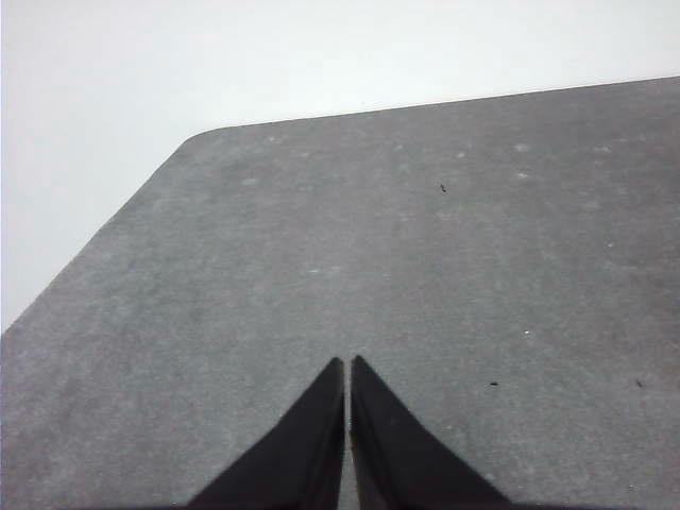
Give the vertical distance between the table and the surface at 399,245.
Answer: about 0 millimeters
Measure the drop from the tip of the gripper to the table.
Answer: about 120 millimeters
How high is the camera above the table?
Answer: about 211 millimeters
